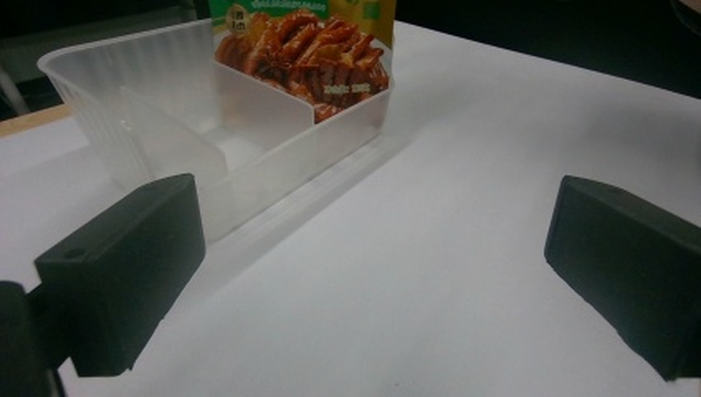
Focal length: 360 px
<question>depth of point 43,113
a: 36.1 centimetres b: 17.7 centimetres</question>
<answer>a</answer>
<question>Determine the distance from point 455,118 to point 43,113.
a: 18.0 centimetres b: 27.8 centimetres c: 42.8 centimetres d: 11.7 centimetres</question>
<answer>c</answer>
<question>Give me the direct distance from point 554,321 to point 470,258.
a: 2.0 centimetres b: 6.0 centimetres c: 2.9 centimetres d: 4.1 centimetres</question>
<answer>b</answer>
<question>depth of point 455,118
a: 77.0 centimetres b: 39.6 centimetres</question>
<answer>b</answer>
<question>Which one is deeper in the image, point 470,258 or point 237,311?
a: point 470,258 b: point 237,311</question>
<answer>a</answer>
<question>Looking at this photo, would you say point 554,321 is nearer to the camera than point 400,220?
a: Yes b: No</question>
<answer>a</answer>
